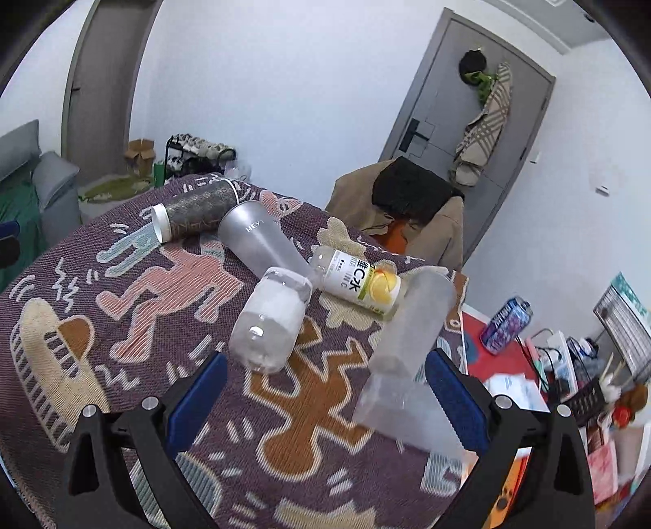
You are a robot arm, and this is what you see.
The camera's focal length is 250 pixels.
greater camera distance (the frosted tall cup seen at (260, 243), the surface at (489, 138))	the surface at (489, 138)
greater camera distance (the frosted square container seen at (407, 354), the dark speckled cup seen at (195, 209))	the dark speckled cup
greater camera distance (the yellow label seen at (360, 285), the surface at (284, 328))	the yellow label seen at (360, 285)
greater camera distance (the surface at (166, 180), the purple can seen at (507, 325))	the surface at (166, 180)
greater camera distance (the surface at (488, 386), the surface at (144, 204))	the surface at (144, 204)
